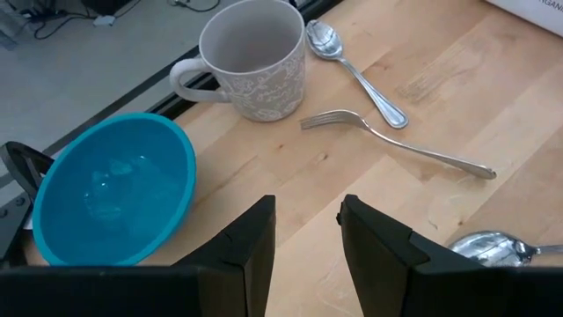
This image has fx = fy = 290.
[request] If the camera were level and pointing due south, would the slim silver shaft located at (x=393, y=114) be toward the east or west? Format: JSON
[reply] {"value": "west"}
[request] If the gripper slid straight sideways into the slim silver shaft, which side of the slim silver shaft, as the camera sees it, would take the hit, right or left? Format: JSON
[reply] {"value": "left"}
